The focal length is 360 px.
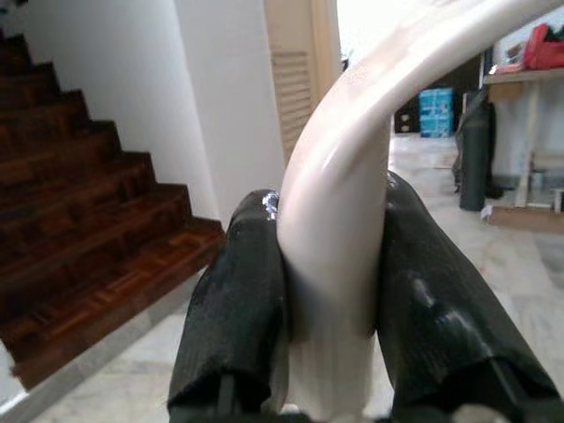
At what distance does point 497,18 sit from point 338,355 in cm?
8.3

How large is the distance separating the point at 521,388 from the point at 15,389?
1.216m

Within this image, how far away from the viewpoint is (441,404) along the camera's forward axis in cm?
8.6

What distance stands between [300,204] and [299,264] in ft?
0.039

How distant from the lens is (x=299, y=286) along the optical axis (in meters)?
0.068

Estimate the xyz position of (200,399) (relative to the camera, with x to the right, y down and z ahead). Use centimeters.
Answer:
(-1.8, 4.4, 8.0)

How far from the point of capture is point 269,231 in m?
0.068

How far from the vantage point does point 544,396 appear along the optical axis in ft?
0.260

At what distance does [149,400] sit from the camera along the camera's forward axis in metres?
0.961

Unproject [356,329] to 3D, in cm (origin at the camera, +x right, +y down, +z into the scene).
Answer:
(1.6, 2.6, 7.4)

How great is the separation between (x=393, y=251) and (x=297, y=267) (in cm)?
1.8

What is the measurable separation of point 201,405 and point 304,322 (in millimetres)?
32

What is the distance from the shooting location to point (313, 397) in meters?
0.085

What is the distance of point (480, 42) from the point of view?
8.1 centimetres

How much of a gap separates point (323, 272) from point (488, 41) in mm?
67

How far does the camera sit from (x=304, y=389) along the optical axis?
8.5 cm

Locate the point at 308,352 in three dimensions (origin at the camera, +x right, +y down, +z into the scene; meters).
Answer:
(0.006, 0.032, 0.078)

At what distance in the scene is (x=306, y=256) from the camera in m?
0.064
